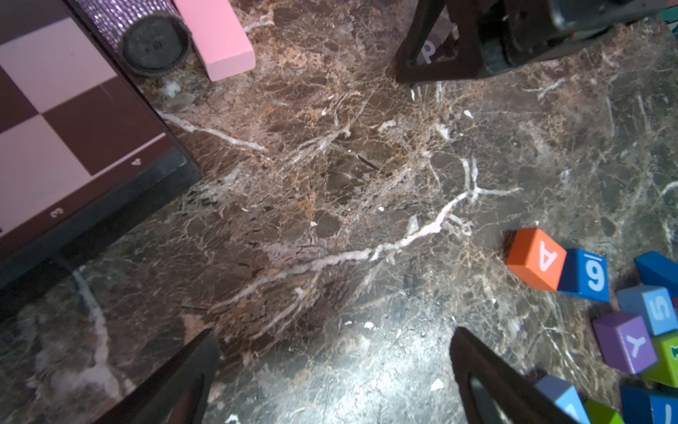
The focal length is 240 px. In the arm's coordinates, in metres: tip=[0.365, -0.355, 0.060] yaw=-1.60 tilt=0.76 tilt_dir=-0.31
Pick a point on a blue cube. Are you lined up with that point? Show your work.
Blue cube: pixel (554, 387)
Spot straight below the gripper: (315, 321)
Gap right in the image ≈ 0.152 m
Gap up in the image ≈ -0.042 m
Image right, in the arm's axes = (cos(yaw), sin(yaw)) = (cos(-1.60), sin(-1.60)) = (-0.029, -1.000)
Image up, in the arm's axes = (-sin(yaw), cos(yaw)) = (1.000, -0.029)
Move = gap right × image right + gap up × image up = 0.152 × (-0.029, -1.000) + (-0.042) × (1.000, -0.029) = (-0.046, -0.151) m
Target = tip + move = (0.365, -0.355) + (-0.046, -0.151) = (0.319, -0.506) m
Distance to move = √((-0.046)² + (-0.151)²) = 0.158 m
Lined up (within 0.02 m)? 0.158 ≥ 0.02, so no
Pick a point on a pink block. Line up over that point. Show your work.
Pink block: pixel (220, 37)
Spot straight below the gripper: (315, 321)
Gap right in the image ≈ -0.061 m
Gap up in the image ≈ 0.145 m
Image right, in the arm's axes = (cos(yaw), sin(yaw)) = (cos(-1.60), sin(-1.60)) = (-0.029, -1.000)
Image up, in the arm's axes = (-sin(yaw), cos(yaw)) = (1.000, -0.029)
Move = gap right × image right + gap up × image up = -0.061 × (-0.029, -1.000) + 0.145 × (1.000, -0.029) = (0.147, 0.057) m
Target = tip + move = (0.365, -0.355) + (0.147, 0.057) = (0.512, -0.298) m
Distance to move = √(0.147² + 0.057²) = 0.158 m
Lined up to begin with (within 0.02 m)? 0.158 ≥ 0.02, so no
